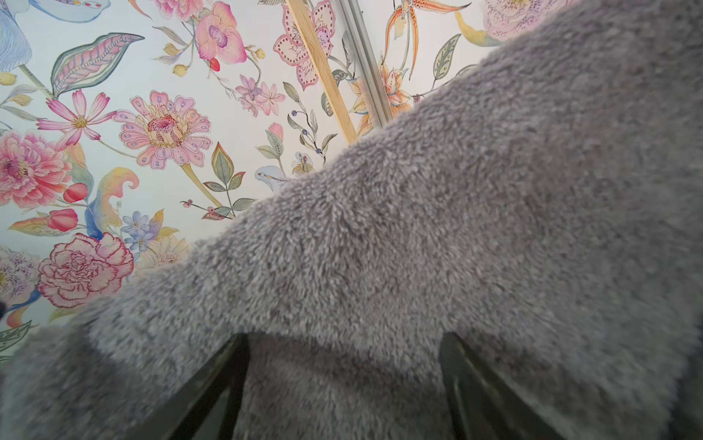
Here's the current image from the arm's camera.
To center the gripper on the grey towel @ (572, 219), go left or right?
Answer:
right
Where along the depth axis is the grey towel, counting from the camera in centimetres? Number only.
Answer:
7.5
Using the camera on the wrist, should the hand be nudged up or down to point right at the grey towel?
Answer:
up
